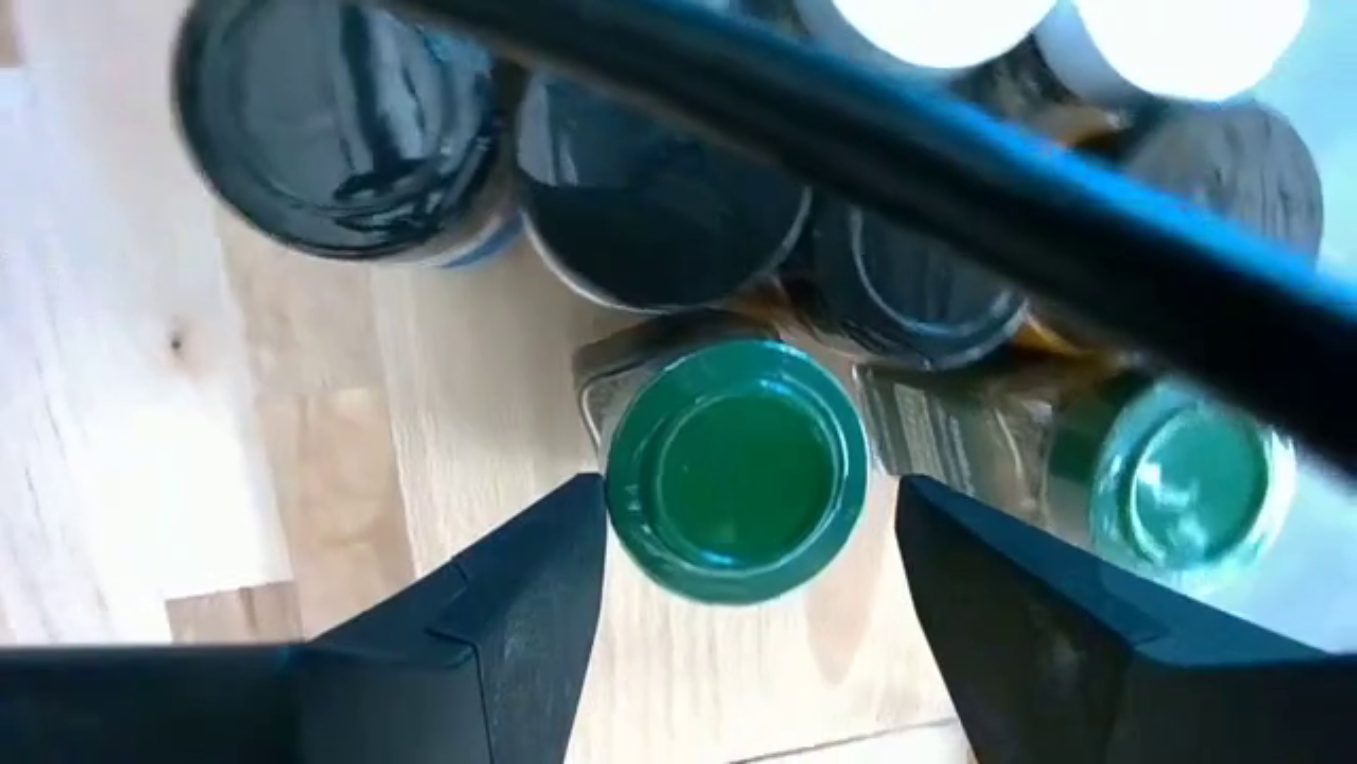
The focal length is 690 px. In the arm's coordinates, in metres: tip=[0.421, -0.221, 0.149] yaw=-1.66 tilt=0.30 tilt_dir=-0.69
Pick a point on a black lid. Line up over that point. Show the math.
Black lid: pixel (336, 102)
Going straight down, the gripper lands at: (753, 499)
Error right in the image ≈ -0.060 m
Error up in the image ≈ 0.059 m
Image right, in the arm's axes = (cos(yaw), sin(yaw)) = (cos(-1.66), sin(-1.66)) = (-0.089, -0.996)
Image up, in the arm's axes = (-sin(yaw), cos(yaw)) = (0.996, -0.089)
Move = error right × image right + error up × image up = -0.060 × (-0.089, -0.996) + 0.059 × (0.996, -0.089) = (0.064, 0.055) m
Goal = tip + move = (0.421, -0.221) + (0.064, 0.055) = (0.485, -0.166) m
Length of the move = √(0.064² + 0.055²) = 0.084 m
Lined up before moving (within 0.02 m)? 0.084 ≥ 0.02, so no
